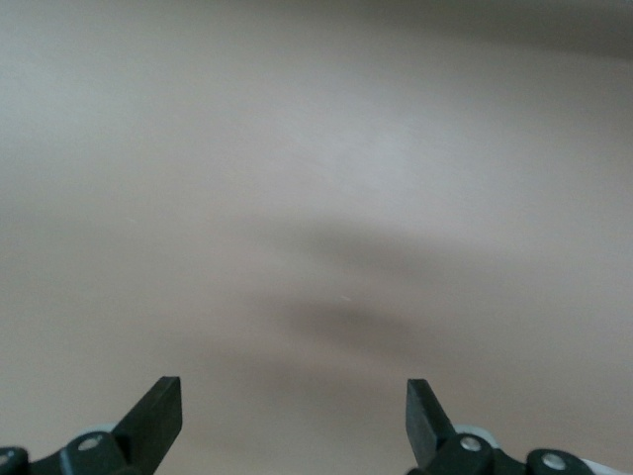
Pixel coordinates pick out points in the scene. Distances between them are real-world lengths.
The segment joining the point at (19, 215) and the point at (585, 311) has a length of 67.9 centimetres.
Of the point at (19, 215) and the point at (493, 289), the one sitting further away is the point at (19, 215).
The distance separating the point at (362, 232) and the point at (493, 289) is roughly 15.3 centimetres.
